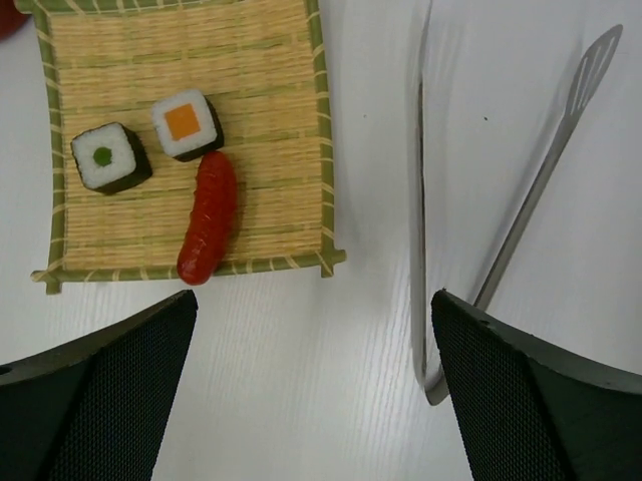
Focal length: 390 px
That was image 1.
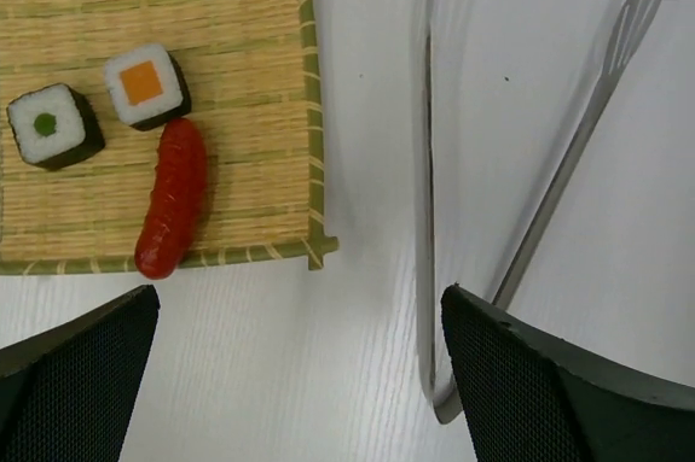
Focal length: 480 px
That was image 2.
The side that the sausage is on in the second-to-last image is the left.
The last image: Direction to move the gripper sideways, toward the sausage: left.
